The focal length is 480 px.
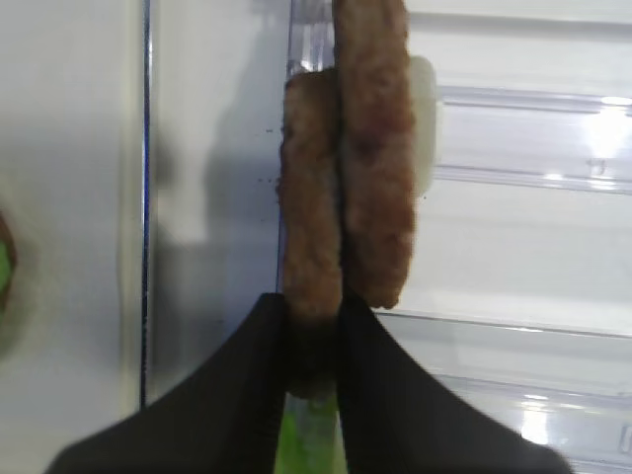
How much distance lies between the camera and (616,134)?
0.600ft

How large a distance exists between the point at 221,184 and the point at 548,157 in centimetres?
13.0

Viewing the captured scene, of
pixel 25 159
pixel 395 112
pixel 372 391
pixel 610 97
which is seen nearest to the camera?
pixel 372 391

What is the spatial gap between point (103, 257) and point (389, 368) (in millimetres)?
163

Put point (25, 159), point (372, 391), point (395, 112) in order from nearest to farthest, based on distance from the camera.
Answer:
point (372, 391) → point (395, 112) → point (25, 159)

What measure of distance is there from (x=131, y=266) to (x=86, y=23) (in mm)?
99

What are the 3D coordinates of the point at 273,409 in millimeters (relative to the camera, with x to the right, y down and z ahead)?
(-9, 37, 96)

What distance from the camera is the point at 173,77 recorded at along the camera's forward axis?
0.19 metres

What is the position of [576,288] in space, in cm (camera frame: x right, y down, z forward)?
(10.3, 2.7, 19.5)

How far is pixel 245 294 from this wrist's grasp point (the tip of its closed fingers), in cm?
9.1

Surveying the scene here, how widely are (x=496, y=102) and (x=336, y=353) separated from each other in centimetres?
12.2

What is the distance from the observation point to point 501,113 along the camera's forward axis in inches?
7.30

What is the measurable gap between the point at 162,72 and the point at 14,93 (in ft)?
0.20

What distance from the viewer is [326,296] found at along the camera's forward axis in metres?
0.11

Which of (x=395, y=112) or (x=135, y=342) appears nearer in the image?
(x=395, y=112)

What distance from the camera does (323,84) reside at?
11.2 centimetres

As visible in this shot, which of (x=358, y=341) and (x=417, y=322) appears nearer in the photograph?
(x=358, y=341)

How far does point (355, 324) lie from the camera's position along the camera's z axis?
10.1cm

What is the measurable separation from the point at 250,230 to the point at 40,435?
0.14 metres

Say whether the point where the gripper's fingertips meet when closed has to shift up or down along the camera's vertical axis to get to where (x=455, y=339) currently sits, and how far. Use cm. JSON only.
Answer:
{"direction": "down", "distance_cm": 2.4}

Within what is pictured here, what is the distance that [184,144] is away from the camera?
0.20 metres

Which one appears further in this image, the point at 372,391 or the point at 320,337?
the point at 320,337

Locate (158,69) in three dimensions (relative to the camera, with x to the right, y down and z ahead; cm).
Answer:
(-6.4, -6.1, 19.3)

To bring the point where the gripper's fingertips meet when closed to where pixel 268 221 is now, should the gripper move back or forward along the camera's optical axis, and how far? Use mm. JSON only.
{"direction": "forward", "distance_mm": 79}

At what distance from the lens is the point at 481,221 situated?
194 mm

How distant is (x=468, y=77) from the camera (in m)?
0.18

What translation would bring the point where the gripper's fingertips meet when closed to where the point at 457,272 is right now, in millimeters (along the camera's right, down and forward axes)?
(58, -5, 76)
